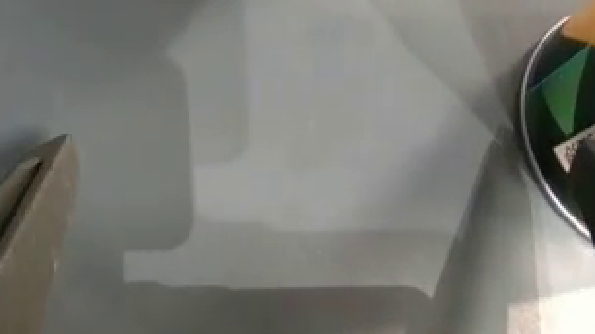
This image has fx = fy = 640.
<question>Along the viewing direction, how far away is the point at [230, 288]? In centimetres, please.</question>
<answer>Maybe 13.4 centimetres.</answer>
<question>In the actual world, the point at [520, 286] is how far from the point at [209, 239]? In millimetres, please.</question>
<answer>That's roughly 70 millimetres.</answer>
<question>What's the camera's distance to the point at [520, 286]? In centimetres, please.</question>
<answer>Roughly 14.4 centimetres from the viewpoint.</answer>
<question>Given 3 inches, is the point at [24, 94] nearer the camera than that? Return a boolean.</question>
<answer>False</answer>
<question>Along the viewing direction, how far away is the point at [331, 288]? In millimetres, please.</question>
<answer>Its depth is about 136 millimetres.</answer>
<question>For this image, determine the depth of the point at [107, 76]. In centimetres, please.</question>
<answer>That's 14.1 centimetres.</answer>
